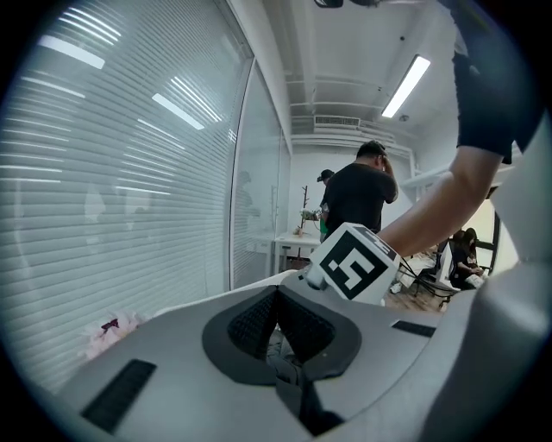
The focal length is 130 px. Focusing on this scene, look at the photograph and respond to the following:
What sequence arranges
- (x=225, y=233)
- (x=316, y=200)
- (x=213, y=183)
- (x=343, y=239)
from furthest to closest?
(x=316, y=200), (x=225, y=233), (x=213, y=183), (x=343, y=239)

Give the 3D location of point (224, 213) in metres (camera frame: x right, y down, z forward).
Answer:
(-0.279, -0.048, 0.685)

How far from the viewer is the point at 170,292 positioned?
14.17 inches

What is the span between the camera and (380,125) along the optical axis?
6.341 feet

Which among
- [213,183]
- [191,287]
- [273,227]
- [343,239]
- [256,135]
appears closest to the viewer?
[343,239]

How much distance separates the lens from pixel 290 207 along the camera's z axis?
9.615ft

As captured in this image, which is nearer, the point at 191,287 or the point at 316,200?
the point at 191,287

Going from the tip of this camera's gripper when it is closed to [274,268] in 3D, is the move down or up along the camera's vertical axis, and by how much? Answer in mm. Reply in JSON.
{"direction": "down", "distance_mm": 627}

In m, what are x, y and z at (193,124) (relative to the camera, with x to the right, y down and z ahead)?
(-0.318, -0.380, 0.385)

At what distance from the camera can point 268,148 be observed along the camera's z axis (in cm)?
127.9

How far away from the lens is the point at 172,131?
0.309 metres

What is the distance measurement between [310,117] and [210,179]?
115.30 inches

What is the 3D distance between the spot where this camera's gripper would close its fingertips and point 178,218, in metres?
0.463

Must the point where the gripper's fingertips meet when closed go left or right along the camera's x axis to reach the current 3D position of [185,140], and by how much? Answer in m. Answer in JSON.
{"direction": "left", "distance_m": 0.337}

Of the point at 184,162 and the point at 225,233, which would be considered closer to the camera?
the point at 184,162

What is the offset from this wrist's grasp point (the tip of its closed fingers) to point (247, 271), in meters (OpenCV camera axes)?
(-0.234, 0.340, 0.879)

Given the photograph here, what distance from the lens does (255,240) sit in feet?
3.724

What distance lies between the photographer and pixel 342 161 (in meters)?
2.680

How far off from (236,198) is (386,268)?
2.569 ft

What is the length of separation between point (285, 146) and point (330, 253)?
247.7 cm

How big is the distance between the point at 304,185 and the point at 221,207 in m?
2.532

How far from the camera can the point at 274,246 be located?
185.0cm

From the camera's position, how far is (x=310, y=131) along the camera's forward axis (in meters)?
2.587

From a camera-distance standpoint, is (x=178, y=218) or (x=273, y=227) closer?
(x=178, y=218)

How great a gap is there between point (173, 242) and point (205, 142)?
1.403ft

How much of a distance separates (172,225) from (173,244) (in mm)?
68

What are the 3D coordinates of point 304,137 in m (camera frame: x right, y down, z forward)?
(0.607, -1.803, 2.446)
